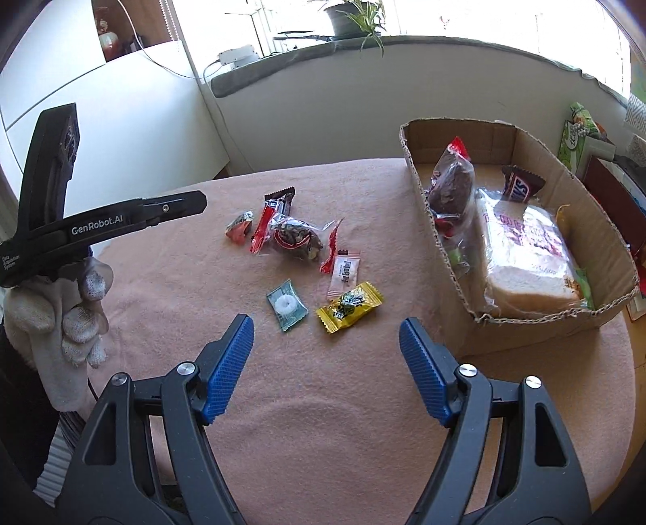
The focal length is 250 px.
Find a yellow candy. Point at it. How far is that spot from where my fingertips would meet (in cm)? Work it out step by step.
Where the fingertips would meet: at (326, 323), depth ~ 12.9 cm
Yellow candy: at (355, 303), depth ~ 17.7 cm
Forward = object depth - fingertip depth = 17.7 - 12.9 = 4.8 cm
Right of the fingertips ~ 2.1 cm
Down from the fingertips ~ -0.1 cm
Total distance = sqrt(forward**2 + right**2 + down**2) = sqrt(4.8**2 + 2.1**2 + (-0.1)**2) = 5.2 cm
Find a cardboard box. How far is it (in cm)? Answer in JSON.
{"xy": [494, 144], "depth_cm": 24.7}
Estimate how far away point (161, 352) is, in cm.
18.8
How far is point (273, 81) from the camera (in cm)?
58.5
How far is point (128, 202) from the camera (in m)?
0.106
